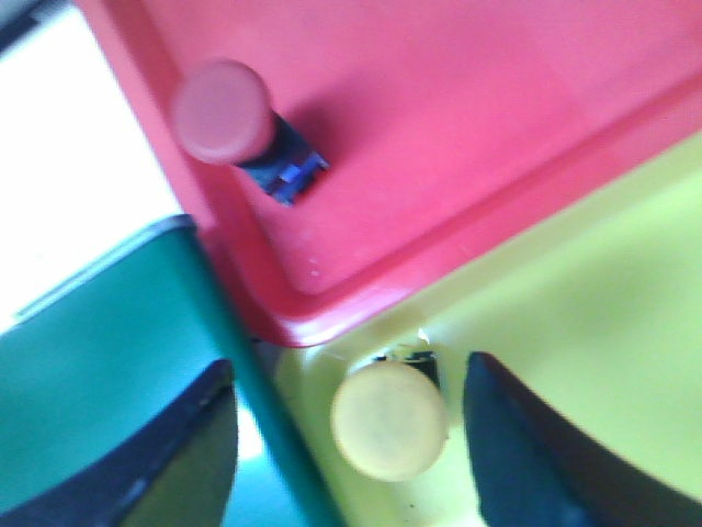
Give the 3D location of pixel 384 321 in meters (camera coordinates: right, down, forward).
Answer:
(0.016, 0.030, 0.233)

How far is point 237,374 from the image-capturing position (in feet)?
0.65

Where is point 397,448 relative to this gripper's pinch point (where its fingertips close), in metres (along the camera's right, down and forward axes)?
(0.013, 0.032, 0.058)

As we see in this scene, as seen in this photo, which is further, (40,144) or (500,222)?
(40,144)

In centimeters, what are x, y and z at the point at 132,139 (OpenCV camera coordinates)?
(-11.6, -6.0, 29.2)

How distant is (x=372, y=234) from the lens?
25.7cm

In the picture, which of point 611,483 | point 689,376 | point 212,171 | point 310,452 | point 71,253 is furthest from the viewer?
point 71,253

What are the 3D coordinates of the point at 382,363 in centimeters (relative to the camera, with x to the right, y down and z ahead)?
(1.2, 3.8, 18.1)

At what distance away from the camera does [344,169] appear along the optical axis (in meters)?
0.26

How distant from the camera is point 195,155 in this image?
0.20 meters

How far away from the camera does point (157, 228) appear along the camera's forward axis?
205 millimetres

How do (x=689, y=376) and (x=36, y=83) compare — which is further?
(x=36, y=83)

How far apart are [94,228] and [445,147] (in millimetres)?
189

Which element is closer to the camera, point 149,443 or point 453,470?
point 149,443

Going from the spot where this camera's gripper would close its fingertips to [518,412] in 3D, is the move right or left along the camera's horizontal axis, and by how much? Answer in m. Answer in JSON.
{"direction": "right", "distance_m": 0.025}

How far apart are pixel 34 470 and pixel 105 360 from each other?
0.05 meters

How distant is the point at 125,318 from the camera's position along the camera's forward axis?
0.672 feet

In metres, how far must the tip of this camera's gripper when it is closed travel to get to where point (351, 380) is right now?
0.07

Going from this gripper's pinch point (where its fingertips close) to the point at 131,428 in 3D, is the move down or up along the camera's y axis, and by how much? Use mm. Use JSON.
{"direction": "down", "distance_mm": 34}

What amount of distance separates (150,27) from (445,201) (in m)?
0.18

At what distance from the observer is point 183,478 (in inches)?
3.29

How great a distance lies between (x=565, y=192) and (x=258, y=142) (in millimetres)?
119

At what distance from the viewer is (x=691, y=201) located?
0.23m

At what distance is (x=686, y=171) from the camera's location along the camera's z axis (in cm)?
23.0

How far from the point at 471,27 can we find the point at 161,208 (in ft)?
0.58

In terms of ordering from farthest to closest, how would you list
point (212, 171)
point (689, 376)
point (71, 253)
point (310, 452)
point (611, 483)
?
1. point (71, 253)
2. point (212, 171)
3. point (689, 376)
4. point (310, 452)
5. point (611, 483)
